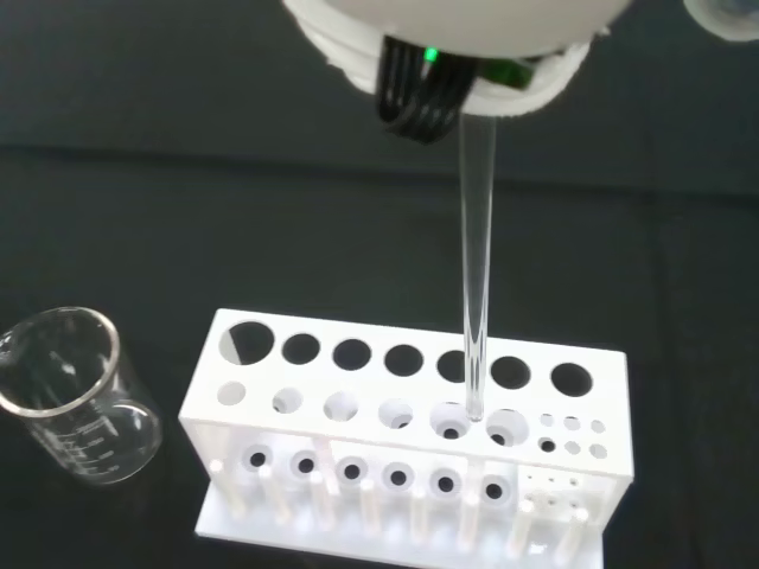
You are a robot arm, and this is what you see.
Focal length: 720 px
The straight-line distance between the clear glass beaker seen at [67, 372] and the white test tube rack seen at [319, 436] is 17.5 centimetres.
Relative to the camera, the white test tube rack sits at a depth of 37.4 centimetres.
